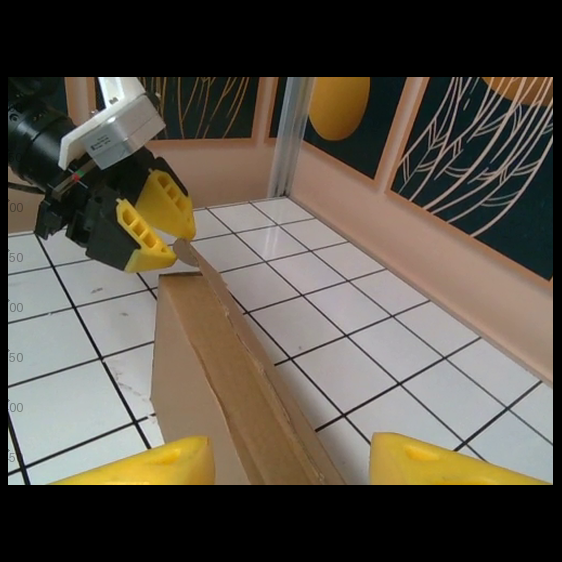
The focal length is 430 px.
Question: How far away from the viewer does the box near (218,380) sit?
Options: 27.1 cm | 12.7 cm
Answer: 27.1 cm

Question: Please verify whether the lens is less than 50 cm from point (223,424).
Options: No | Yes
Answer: Yes

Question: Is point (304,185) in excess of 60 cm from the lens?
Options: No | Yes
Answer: Yes

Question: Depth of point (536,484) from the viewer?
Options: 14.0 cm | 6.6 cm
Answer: 6.6 cm

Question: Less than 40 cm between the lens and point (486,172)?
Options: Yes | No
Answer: No

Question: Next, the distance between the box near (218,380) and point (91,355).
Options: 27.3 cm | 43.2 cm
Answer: 27.3 cm

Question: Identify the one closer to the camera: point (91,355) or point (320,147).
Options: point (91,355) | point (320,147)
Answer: point (91,355)

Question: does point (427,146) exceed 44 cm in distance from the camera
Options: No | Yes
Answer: Yes

